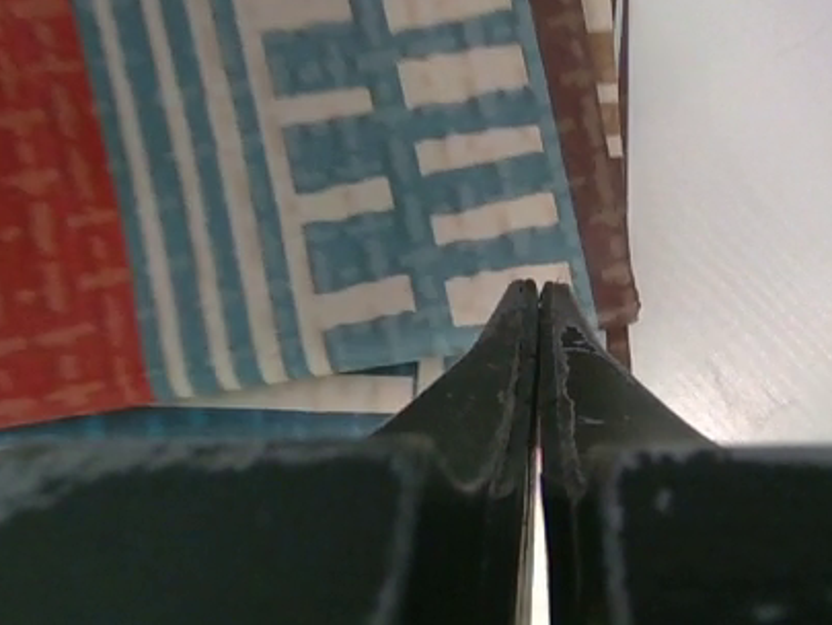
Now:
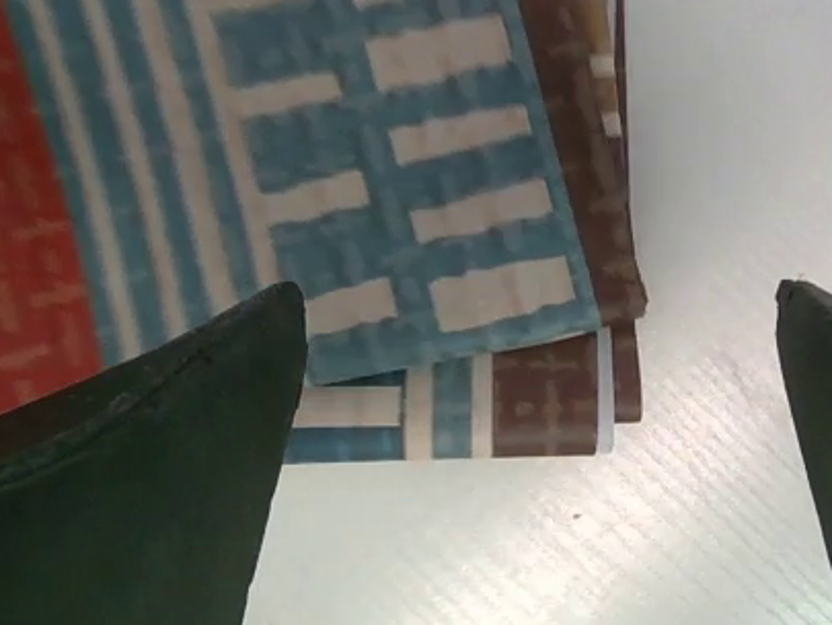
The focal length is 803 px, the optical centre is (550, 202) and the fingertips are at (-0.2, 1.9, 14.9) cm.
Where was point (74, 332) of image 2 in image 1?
[116, 313]
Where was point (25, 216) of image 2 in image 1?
[78, 205]
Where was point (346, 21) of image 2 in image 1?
[380, 44]
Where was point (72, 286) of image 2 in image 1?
[117, 271]
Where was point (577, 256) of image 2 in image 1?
[579, 262]
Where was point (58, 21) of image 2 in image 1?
[121, 32]
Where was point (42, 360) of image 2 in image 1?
[84, 339]
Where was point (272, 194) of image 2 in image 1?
[305, 195]
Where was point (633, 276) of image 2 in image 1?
[628, 282]
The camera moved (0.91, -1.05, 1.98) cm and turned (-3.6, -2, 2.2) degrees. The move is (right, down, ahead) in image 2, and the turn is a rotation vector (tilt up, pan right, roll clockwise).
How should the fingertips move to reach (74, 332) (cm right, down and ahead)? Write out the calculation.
Match in image 1: (116, 313)
Lens distortion: small
Corrected for the turn = (116, 313) rotated by (3.6, 2, -2.2) degrees = (158, 276)
Shift in x = 158 - 74 = 84 px
Pixels from centre = 158 - 550 = -392 px
Depth = (focal length · move right - pixels from centre · move ahead) / shift = (803 · 0.91 - (-392) · 1.98) / 84 = (730.73 - (-776.16)) / 84 = 1506.89 / 84 = 17.9 cm
Right of the camera = (x - centre x) · depth / focal length = (74 - 550) · 17.9 / 803 = -10.6 cm
Down from the camera = (y - centre y) · depth / focal length = (332 - 202) · 17.9 / 803 = 2.9 cm
From the fingertips = (right, down, depth) - fingertips = (-10.6, 2.9, 17.9) - (-0.2, 1.9, 14.9) = (-10.4, 1.0, 3.0) cm
Would the fingertips close on that exact spot? no
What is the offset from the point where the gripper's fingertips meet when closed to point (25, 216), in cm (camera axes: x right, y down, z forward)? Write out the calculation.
Match in image 1: (78, 205)
Lens distortion: small
Corrected for the turn = (78, 205) rotated by (3.6, 2, -2.2) degrees = (114, 172)
Shift in x = 114 - 25 = 89 px
Pixels from centre = 114 - 550 = -436 px
Depth = (focal length · move right - pixels from centre · move ahead) / shift = (803 · 0.91 - (-436) · 1.98) / 89 = (730.73 - (-863.28)) / 89 = 1594.01 / 89 = 17.9 cm
Right of the camera ≈ -11.9 cm
Down from the camera ≈ 0.3 cm
From the fingertips = (right, down, depth) - fingertips = (-11.9, 0.3, 17.9) - (-0.2, 1.9, 14.9) = (-11.7, -1.6, 3.0) cm
Would the fingertips close on that exact spot? no
